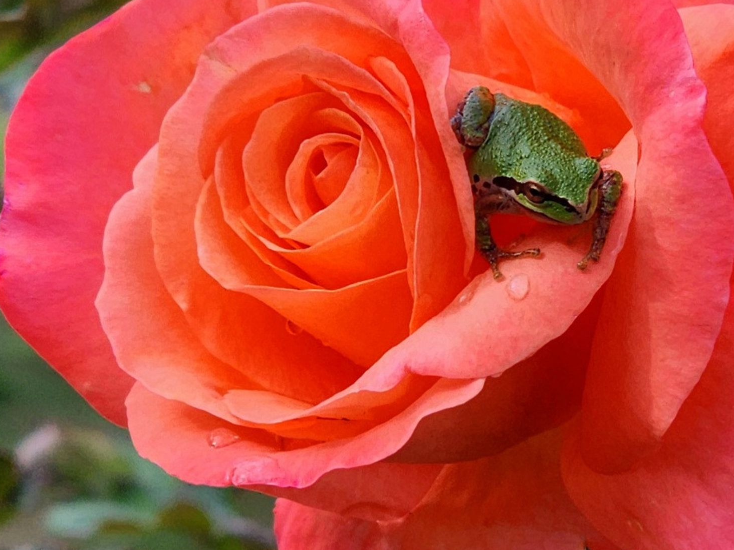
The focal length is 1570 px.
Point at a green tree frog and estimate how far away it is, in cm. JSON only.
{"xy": [530, 170], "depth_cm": 17.0}
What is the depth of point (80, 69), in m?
0.197
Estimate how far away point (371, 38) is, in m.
0.173
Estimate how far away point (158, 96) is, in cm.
19.9
